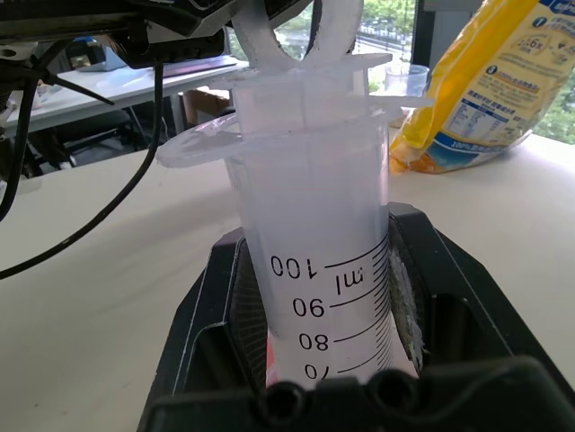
Question: Quick one: depth of point <33, 85>? No need to be exact.
Answer: about 22 cm

Question: Report the depth value at point <284, 223>. No need to be exact.
Answer: about 7 cm

Question: How far is point <245, 132> from me, looking through this camera? No need to be exact.
Answer: about 7 cm

Question: the depth at point <478, 90>? No need to be exact.
Answer: about 36 cm

Question: Based on this photo, what's the distance between point <284, 223> and point <245, 132>? No need to be exact.
Answer: about 2 cm

Question: How much distance separates the camera from point <300, 103>? No need to be exact.
Answer: about 7 cm

